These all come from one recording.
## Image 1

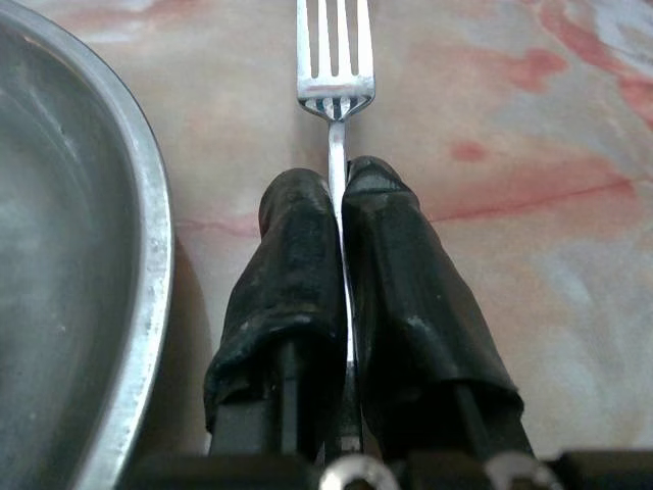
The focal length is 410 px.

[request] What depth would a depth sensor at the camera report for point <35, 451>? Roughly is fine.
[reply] 8 cm
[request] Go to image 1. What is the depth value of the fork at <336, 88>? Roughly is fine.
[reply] 13 cm
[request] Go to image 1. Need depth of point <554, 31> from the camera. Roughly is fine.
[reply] 21 cm
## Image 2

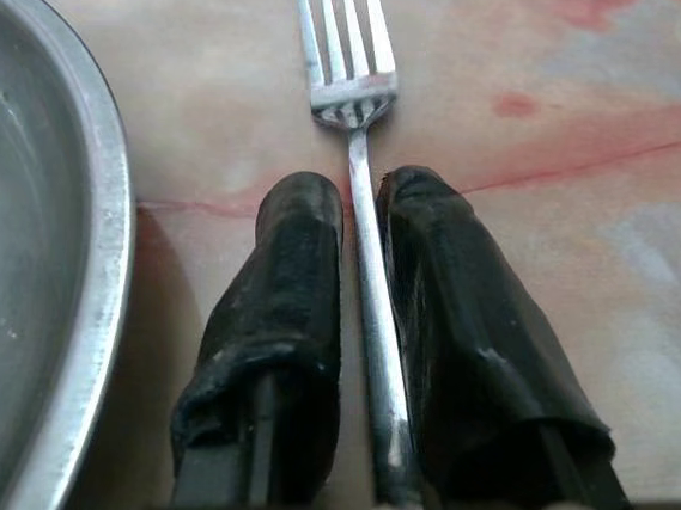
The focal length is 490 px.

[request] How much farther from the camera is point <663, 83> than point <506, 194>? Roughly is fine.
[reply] 3 cm
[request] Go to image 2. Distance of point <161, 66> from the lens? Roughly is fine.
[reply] 14 cm
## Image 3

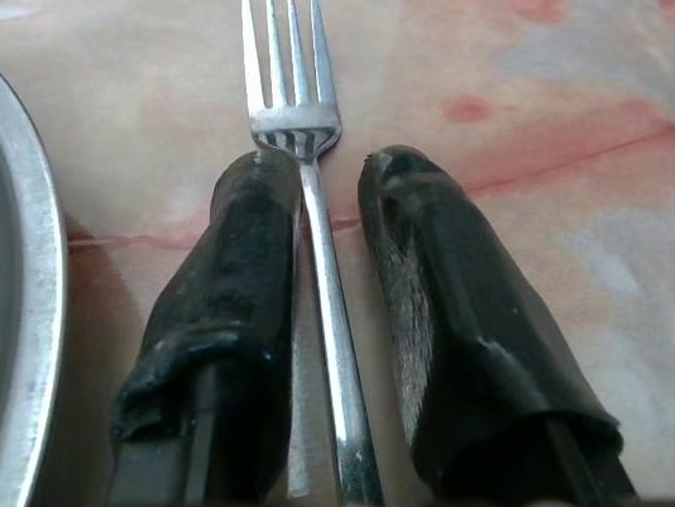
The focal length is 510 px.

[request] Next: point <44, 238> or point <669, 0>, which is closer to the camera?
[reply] point <44, 238>
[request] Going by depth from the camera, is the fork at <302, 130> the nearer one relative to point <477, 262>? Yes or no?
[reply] no
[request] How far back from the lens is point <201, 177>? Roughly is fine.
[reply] 12 cm
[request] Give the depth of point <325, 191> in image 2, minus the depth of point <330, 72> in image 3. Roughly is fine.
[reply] -4 cm
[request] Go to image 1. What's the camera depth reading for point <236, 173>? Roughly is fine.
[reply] 13 cm
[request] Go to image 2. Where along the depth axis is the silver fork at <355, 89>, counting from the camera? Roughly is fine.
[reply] 13 cm
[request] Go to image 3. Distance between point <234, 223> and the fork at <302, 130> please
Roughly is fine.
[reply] 7 cm
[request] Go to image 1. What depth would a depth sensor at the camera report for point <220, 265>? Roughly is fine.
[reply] 11 cm
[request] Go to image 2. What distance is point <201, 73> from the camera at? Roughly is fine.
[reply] 13 cm
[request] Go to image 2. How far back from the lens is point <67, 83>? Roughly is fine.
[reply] 8 cm
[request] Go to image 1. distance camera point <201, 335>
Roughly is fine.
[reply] 9 cm
